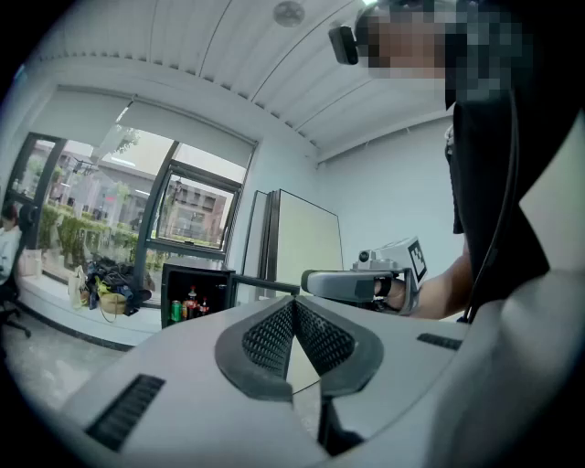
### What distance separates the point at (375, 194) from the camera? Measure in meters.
Around 1.39 meters.

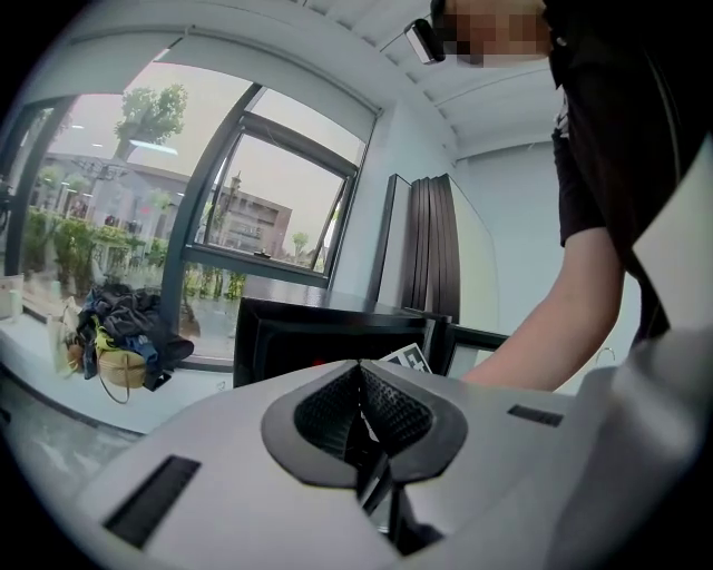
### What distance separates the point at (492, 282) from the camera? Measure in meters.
Around 1.03 meters.

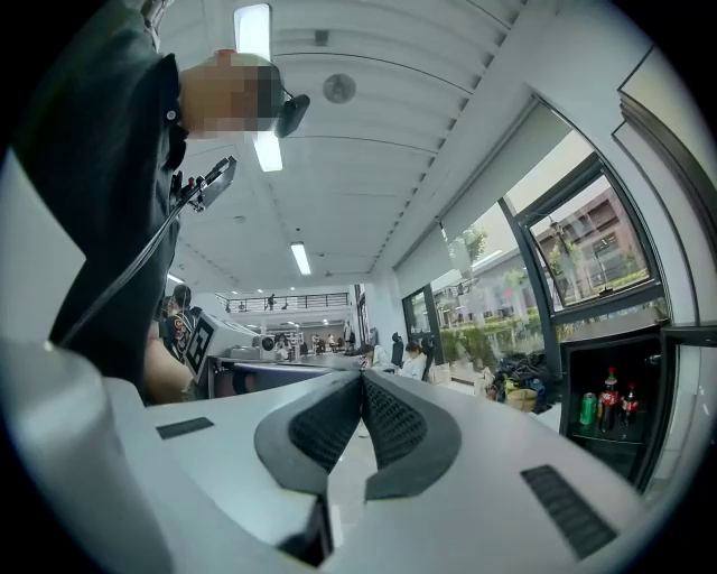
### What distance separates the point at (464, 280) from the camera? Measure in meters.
Around 1.79 meters.

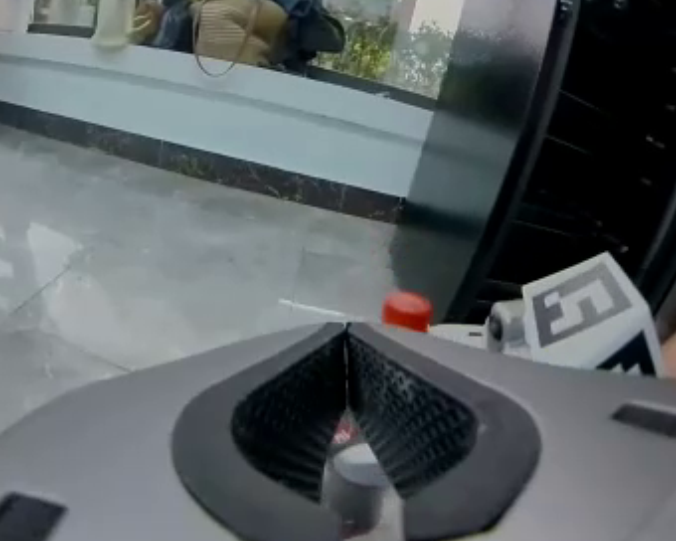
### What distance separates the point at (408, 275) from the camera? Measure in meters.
Around 0.71 meters.

